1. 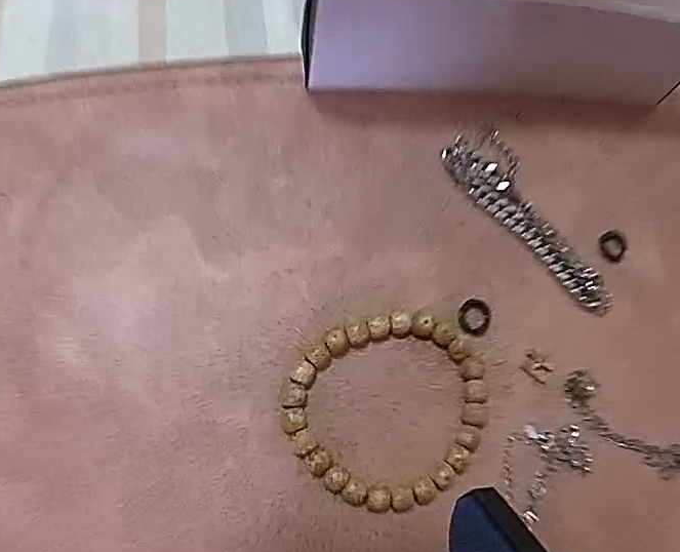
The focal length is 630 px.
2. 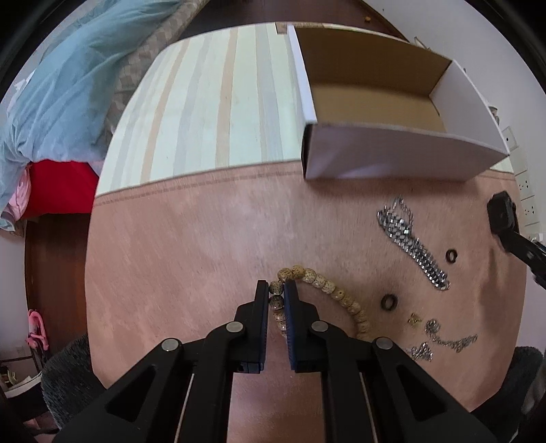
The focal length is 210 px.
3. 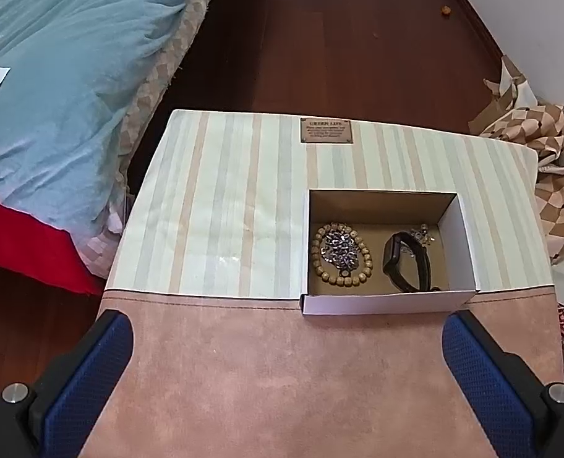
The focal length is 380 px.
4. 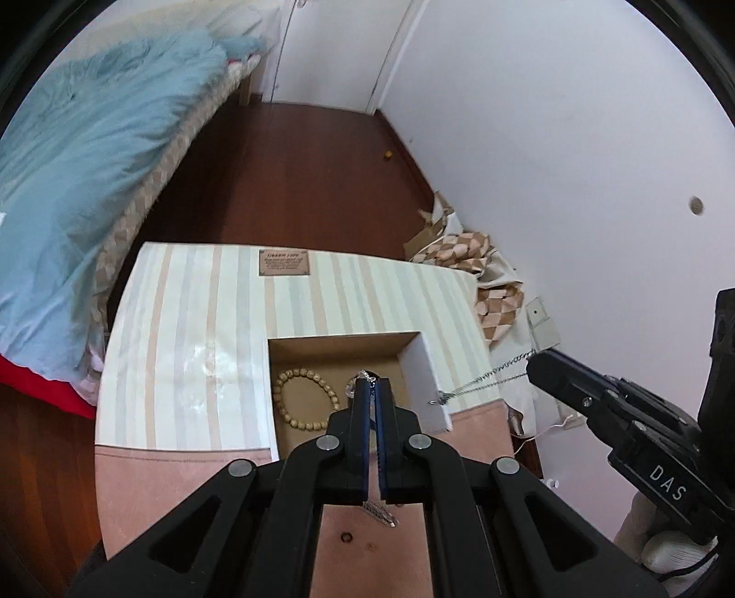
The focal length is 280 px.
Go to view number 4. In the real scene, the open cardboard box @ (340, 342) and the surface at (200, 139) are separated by 164.5 cm, point to point.
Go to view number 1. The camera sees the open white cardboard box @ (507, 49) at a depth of 23.7 cm.
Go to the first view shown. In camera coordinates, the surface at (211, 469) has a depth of 21.6 cm.
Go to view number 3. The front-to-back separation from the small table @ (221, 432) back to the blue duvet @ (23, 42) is 8.6 cm.
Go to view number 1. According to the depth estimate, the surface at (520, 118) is 27.0 cm from the camera.
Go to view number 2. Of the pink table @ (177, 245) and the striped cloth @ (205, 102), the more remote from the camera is the striped cloth.
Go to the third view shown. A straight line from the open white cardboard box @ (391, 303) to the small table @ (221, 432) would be 21.9 cm long.
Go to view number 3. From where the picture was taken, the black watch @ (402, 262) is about 43.5 cm away.
